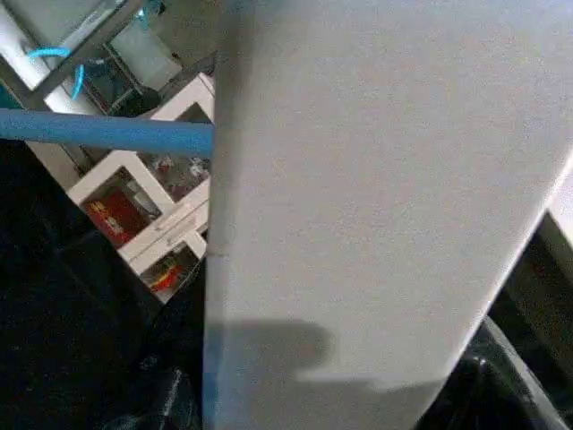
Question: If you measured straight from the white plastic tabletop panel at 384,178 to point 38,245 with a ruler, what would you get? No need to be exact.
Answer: roughly 51 centimetres

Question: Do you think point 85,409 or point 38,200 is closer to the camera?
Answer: point 85,409

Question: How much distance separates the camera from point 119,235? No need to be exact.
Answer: roughly 137 centimetres

